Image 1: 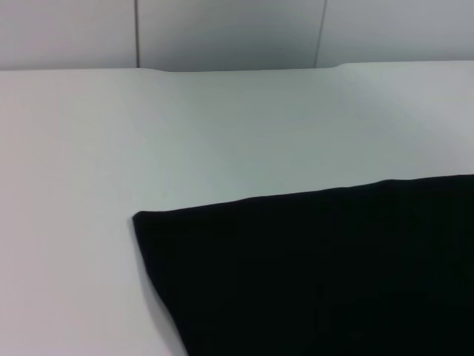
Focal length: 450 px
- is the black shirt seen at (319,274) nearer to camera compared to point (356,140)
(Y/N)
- Y
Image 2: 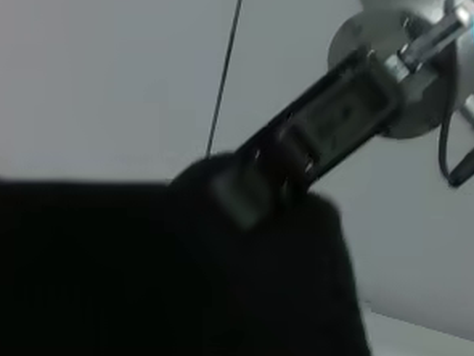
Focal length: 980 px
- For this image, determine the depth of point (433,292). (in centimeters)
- 86.0 centimeters
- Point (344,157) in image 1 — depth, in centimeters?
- 53.7 centimeters
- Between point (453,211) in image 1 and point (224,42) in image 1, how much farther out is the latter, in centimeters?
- 25.5 centimeters
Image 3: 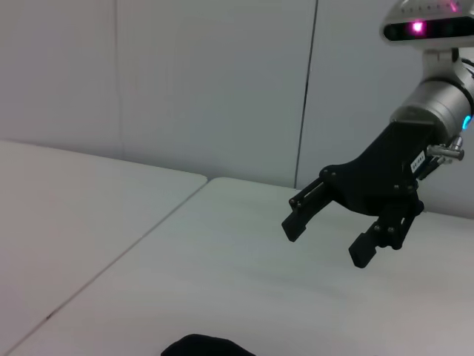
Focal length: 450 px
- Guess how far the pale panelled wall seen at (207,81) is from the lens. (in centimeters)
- 83.6 centimeters
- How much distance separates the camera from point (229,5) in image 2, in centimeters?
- 84.2 centimeters
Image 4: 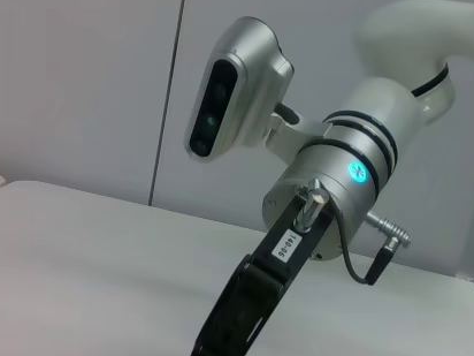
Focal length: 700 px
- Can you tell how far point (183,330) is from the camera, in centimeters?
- 55.5 centimeters
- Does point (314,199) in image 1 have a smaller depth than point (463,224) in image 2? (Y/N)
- Y
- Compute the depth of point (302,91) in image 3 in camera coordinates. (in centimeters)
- 79.3 centimeters
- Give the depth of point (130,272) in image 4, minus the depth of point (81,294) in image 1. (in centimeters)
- 31.6 centimeters
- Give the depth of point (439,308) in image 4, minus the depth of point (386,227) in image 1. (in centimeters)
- 27.9 centimeters
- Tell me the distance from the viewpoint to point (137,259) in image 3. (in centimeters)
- 58.4 centimeters
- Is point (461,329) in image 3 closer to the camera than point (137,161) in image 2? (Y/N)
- Y
